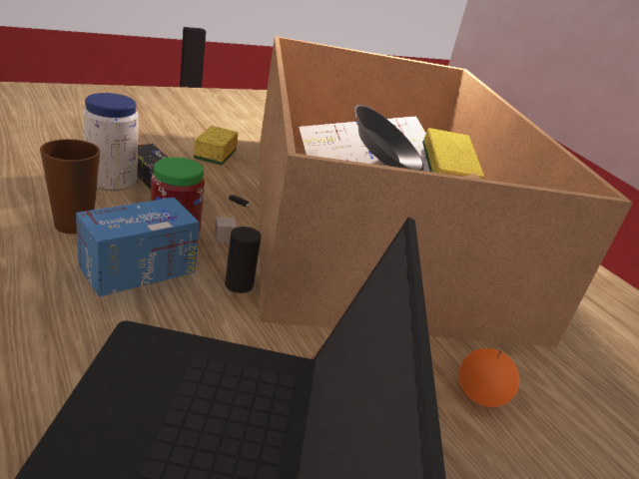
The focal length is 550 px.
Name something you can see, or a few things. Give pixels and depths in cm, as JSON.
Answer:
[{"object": "cylinder", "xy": [243, 259], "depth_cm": 68.8}, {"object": "box", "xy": [136, 244], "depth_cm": 65.2}, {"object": "cube", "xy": [224, 229], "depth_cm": 79.9}, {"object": "sponge", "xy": [216, 145], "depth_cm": 102.3}]

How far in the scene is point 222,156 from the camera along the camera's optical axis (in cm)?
103.2

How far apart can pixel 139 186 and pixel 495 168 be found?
60.4 centimetres

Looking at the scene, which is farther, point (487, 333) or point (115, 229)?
point (487, 333)

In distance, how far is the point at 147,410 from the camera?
514mm

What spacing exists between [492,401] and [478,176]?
0.355 meters

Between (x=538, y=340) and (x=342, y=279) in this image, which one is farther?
(x=538, y=340)

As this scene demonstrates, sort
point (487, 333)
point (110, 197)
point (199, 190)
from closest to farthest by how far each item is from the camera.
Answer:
point (487, 333), point (199, 190), point (110, 197)

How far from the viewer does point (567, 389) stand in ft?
2.196

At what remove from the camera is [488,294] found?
683mm

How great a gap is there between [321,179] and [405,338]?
0.794 ft

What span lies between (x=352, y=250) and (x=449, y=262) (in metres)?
0.119

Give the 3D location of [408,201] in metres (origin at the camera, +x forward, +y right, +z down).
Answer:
(0.603, 0.098, -0.042)

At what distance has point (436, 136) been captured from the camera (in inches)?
34.34

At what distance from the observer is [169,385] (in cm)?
54.5

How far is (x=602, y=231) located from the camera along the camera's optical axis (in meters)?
0.649

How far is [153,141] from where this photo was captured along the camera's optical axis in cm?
108.0

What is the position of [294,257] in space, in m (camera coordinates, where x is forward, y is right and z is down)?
(0.628, -0.029, 0.021)
